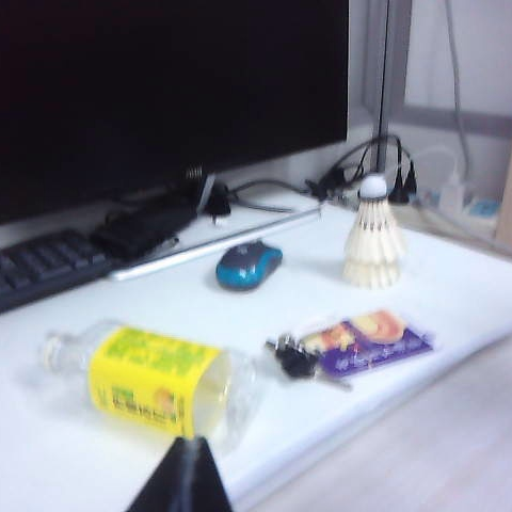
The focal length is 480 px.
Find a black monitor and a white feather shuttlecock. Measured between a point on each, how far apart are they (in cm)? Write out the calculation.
Black monitor: at (54, 106), depth ≈ 49.6 cm
White feather shuttlecock: at (374, 245), depth ≈ 49.7 cm
Difference across the image ≈ 35.7 cm
Depth difference = 49.7 - 49.6 = 0.1 cm
Distance = sqrt(difference across the image^2 + depth difference^2) = sqrt(35.7^2 + 0.1^2) = 35.7 cm
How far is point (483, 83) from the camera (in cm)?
77.5
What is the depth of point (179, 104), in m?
0.572
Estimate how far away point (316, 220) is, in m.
0.685
